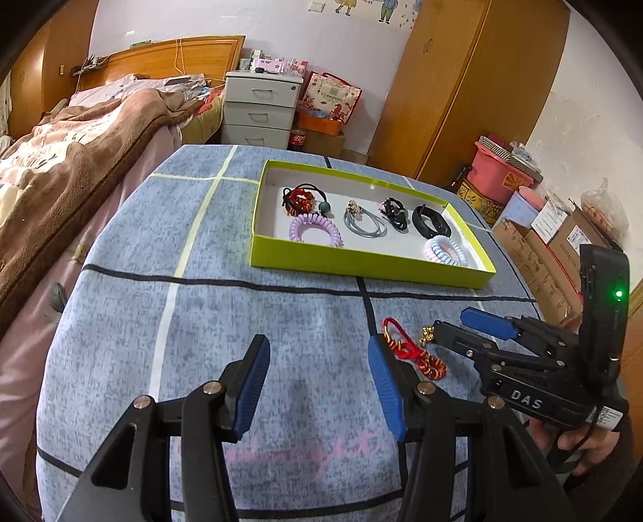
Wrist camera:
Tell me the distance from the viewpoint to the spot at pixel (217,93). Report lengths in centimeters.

Looks like 102.1 cm.

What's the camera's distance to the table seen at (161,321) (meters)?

Roughly 0.146 m from the viewpoint.

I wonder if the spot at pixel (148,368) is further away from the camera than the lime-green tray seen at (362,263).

nope

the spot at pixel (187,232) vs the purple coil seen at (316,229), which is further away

It's the purple coil seen at (316,229).

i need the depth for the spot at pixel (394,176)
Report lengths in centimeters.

About 41.3 cm from the camera.

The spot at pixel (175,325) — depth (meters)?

0.148 m.

